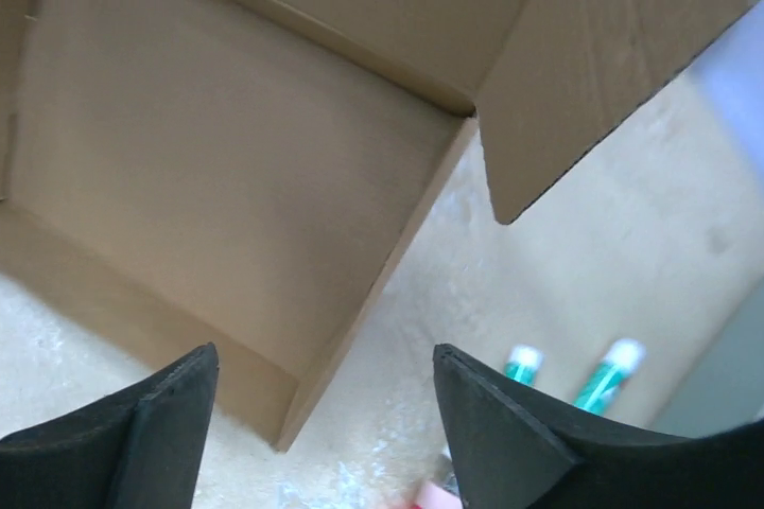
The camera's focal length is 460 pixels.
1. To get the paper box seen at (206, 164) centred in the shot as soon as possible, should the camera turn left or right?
Left
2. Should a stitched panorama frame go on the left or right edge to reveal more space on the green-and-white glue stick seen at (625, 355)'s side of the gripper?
Right
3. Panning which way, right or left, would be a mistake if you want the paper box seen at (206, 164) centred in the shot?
Right
